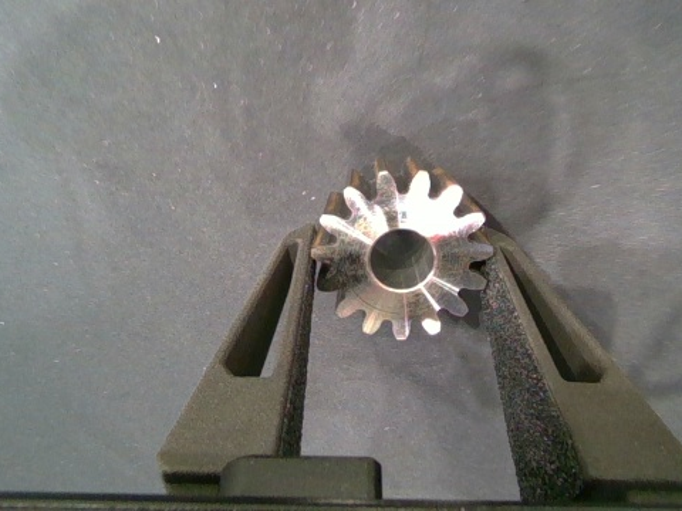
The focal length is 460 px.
Range to pixel (161, 58)? [inches] A rough figure will do. Return JSON.
=> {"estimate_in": 6}
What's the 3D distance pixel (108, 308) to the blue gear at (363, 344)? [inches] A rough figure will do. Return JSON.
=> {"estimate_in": null}
Give the pixel coordinates of a silver planetary gear. Return JSON.
=> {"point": [402, 261]}
